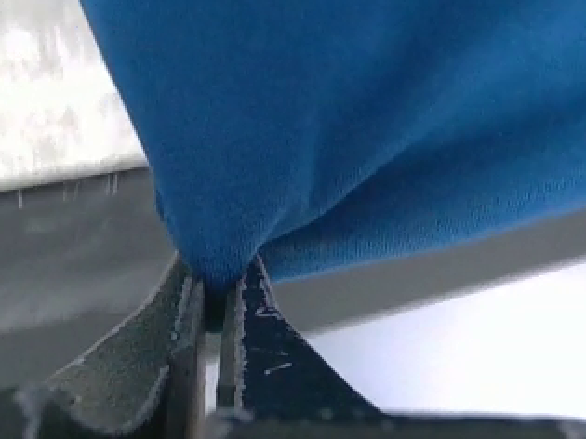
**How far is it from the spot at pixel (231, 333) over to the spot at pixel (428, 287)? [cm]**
Around 29.8 cm, point to point.

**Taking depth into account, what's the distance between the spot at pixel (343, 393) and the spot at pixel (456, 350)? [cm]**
I get 38.1 cm.

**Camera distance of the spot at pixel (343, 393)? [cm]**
About 7.9 cm.

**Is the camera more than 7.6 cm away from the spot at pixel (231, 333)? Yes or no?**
Yes

